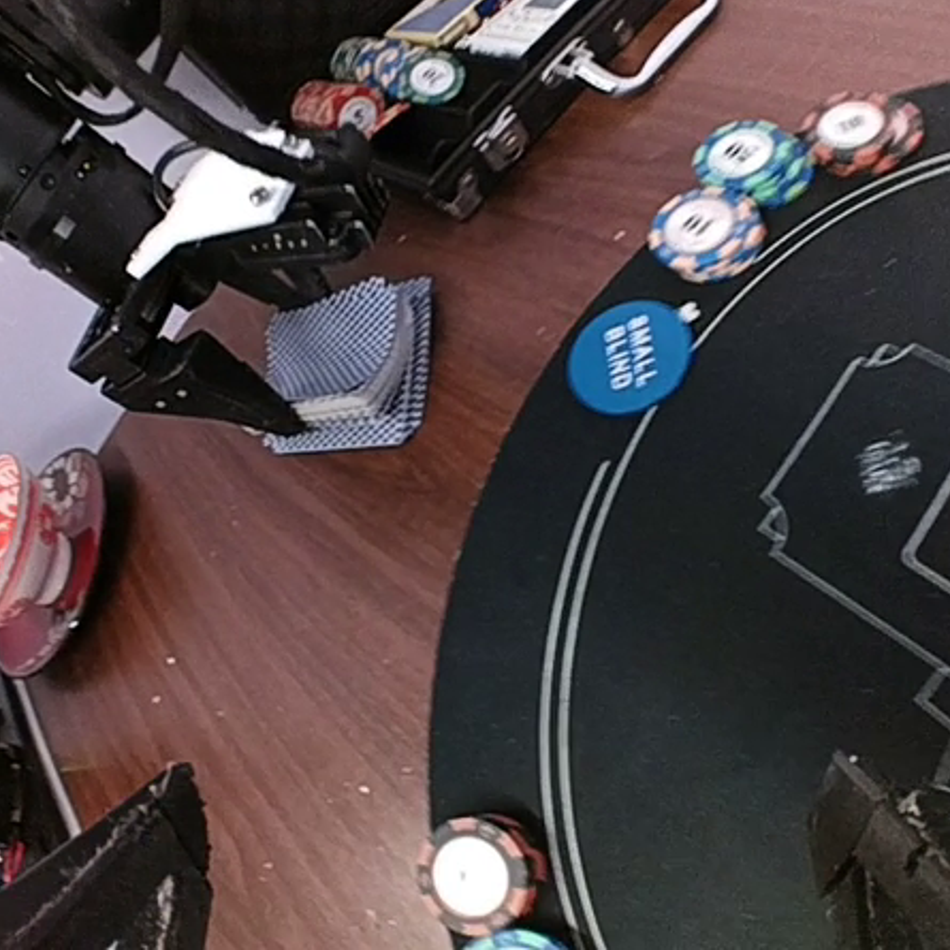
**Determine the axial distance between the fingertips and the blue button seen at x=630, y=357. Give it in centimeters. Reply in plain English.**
Measured along the approach axis, the fingertips are short of the blue button seen at x=630, y=357 by 19.6 cm.

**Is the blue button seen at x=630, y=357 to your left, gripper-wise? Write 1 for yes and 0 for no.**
0

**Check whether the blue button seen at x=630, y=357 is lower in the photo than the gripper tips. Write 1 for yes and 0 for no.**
0.

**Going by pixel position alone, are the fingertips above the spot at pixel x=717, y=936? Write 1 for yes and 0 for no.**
1.

